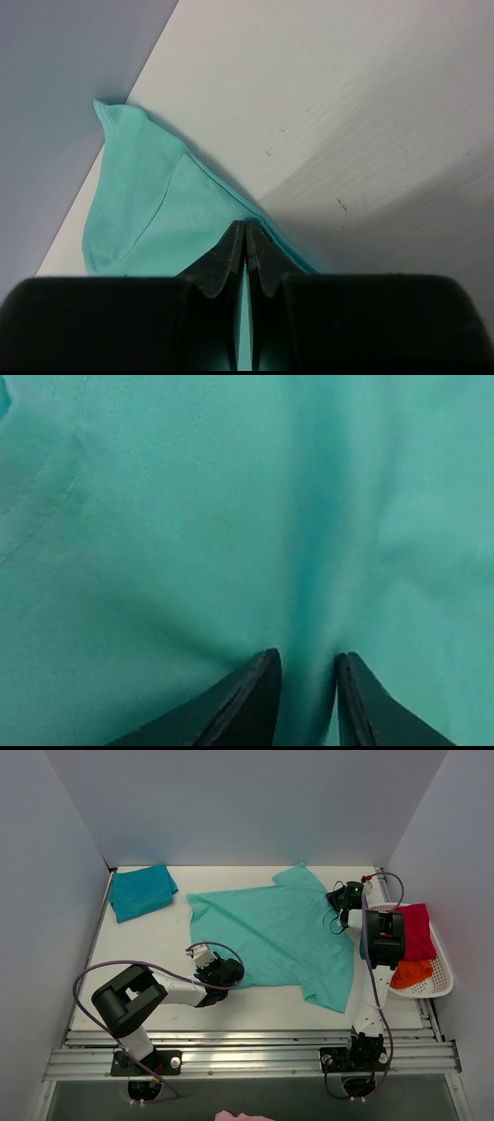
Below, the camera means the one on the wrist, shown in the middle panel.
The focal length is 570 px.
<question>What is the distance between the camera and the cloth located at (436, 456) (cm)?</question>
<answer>16.4 centimetres</answer>
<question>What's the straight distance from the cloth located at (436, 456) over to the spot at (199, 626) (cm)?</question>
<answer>8.5 centimetres</answer>
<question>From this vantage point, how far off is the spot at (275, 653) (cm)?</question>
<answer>13.5 centimetres</answer>
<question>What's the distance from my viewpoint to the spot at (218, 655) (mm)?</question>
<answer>143 millimetres</answer>
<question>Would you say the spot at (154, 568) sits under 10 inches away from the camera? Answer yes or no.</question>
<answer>yes</answer>
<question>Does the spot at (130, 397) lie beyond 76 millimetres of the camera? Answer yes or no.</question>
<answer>yes</answer>
